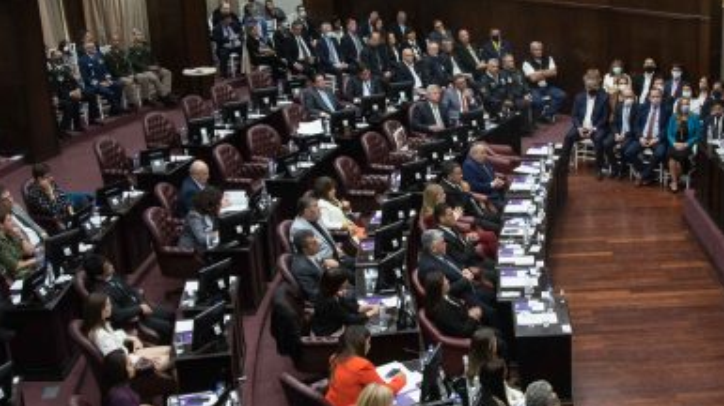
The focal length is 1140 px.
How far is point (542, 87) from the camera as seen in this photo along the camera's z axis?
19228mm

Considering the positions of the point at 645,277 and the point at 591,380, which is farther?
the point at 645,277

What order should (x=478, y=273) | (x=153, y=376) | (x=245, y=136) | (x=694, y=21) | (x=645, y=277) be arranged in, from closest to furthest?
(x=153, y=376), (x=478, y=273), (x=645, y=277), (x=245, y=136), (x=694, y=21)

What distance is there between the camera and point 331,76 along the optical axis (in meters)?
18.8

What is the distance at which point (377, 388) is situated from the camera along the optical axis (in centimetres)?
695

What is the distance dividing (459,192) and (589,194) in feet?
12.9

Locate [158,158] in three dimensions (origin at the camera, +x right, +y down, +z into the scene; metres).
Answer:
(-2.37, -0.52, 13.58)

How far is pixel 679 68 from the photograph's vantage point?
56.8 ft

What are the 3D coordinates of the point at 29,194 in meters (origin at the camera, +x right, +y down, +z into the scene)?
(-3.37, -0.09, 11.87)

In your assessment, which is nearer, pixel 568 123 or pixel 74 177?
pixel 74 177

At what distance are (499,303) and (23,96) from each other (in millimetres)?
8800

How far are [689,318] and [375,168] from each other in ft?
15.0

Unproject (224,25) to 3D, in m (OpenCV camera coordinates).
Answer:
(-2.48, -3.24, 20.93)

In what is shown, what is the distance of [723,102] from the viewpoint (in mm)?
15042

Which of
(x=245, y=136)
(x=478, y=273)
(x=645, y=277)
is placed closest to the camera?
(x=478, y=273)

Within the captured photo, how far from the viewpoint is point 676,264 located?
1289cm

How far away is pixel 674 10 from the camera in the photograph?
18104mm

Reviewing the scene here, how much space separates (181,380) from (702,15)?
1197 cm

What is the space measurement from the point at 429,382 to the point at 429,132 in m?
8.12

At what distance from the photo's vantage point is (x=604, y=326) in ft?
36.6

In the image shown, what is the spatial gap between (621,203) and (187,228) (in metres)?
6.60

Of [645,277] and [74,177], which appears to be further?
[74,177]

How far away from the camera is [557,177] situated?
1492 cm
